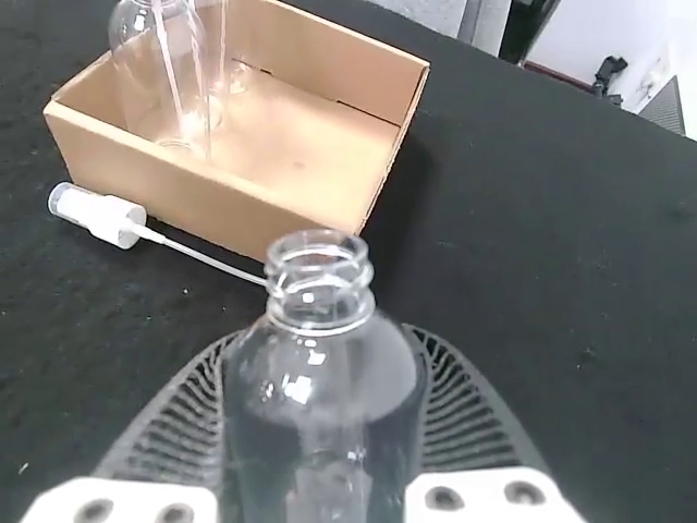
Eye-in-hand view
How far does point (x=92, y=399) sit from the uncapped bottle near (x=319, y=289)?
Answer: About 14.4 cm.
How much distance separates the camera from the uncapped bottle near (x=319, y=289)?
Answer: About 12.3 cm.
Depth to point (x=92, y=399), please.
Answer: About 21.1 cm.
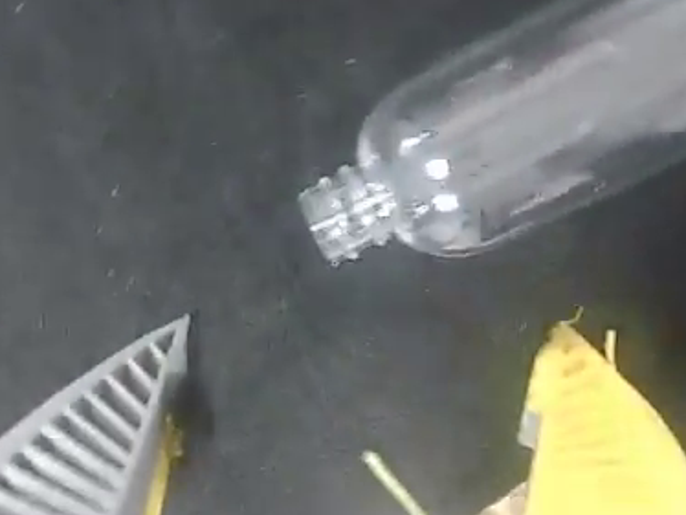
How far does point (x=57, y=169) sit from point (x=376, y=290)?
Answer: About 8.7 cm.
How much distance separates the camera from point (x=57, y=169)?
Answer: About 19.9 cm.
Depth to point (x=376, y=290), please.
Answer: About 22.2 cm.
